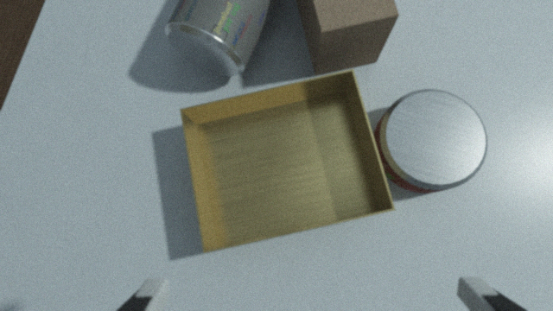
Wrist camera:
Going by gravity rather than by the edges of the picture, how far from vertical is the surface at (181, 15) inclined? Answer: 67°
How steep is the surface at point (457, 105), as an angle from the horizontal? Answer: 0°
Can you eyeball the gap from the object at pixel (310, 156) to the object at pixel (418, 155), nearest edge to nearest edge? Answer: 0.7 cm
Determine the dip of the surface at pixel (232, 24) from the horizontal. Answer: 41°
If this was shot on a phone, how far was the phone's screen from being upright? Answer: 77°
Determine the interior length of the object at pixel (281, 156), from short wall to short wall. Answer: 14.5 cm
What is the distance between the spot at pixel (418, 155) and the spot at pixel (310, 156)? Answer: 9.0 cm
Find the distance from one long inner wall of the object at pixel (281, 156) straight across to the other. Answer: 11.5 cm
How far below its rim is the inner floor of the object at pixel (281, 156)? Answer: 4.0 cm
